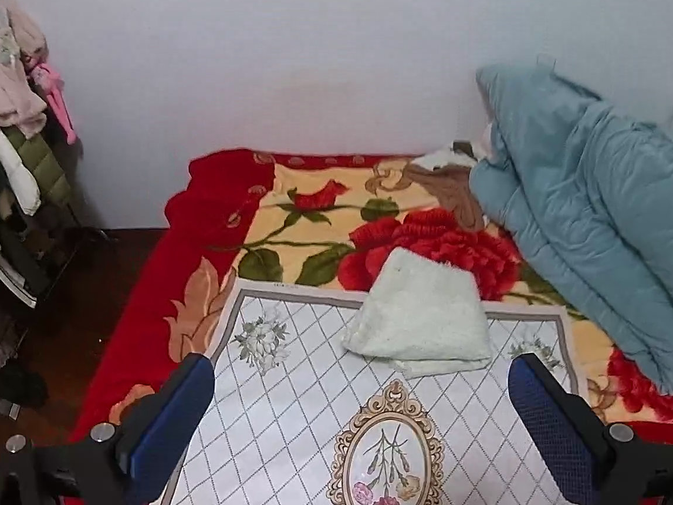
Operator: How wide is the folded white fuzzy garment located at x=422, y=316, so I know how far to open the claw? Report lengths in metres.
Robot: 0.291
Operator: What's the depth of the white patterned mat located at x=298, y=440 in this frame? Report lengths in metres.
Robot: 0.590
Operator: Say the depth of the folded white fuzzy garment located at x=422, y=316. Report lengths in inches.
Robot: 27.7
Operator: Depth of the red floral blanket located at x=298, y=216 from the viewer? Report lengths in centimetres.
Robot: 105.5
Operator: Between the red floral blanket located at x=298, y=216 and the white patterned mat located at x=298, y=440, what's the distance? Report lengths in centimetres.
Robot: 64.8
